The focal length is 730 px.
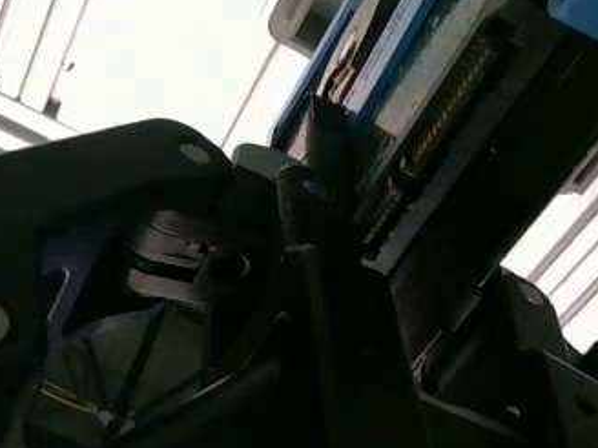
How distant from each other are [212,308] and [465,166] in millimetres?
45

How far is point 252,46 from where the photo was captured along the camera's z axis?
41.0 centimetres

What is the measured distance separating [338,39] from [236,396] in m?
0.139

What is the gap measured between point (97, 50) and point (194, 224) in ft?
1.131

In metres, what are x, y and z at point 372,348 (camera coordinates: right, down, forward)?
(0.009, 0.015, 0.085)

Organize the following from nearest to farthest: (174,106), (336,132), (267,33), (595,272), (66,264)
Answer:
(66,264) < (336,132) < (267,33) < (174,106) < (595,272)

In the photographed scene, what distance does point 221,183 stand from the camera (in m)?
0.110

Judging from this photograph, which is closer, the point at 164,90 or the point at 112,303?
the point at 112,303

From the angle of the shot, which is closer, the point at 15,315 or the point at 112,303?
the point at 15,315

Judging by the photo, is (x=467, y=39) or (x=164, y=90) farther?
(x=164, y=90)

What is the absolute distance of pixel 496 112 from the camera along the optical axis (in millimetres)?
106

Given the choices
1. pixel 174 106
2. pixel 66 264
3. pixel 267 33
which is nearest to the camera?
pixel 66 264

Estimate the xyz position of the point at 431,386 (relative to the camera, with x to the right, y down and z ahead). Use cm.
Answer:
(2.3, 2.8, 12.5)

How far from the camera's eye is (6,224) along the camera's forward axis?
8.2cm

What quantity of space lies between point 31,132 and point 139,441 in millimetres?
419

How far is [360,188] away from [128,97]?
33.4 centimetres

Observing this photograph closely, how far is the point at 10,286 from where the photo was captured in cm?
7.5

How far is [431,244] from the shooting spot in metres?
0.118

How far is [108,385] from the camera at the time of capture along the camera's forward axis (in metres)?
1.593

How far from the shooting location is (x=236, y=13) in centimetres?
40.1

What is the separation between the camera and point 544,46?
101mm

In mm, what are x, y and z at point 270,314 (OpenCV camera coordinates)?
(-4, 12, 98)

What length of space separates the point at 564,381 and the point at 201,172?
59mm
